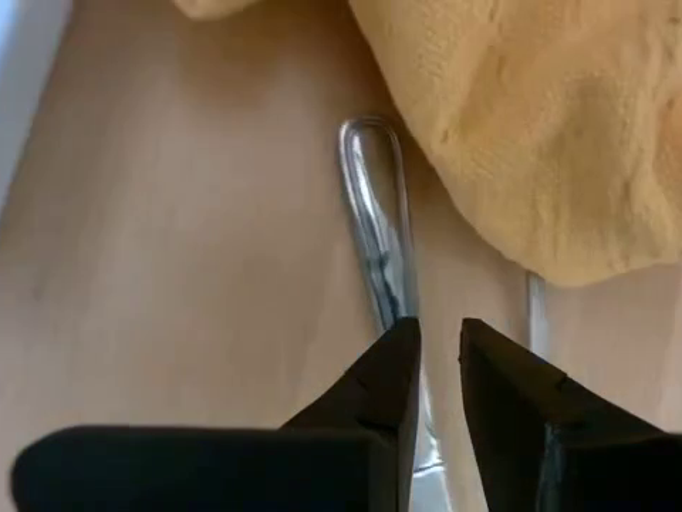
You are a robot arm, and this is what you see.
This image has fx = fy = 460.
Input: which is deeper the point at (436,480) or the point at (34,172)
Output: point at (436,480)
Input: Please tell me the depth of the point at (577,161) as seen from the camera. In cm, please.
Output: 10.8
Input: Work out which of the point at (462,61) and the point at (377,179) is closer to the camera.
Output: point at (462,61)
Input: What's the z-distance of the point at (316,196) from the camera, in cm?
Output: 13.9
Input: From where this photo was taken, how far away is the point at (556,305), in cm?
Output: 15.8
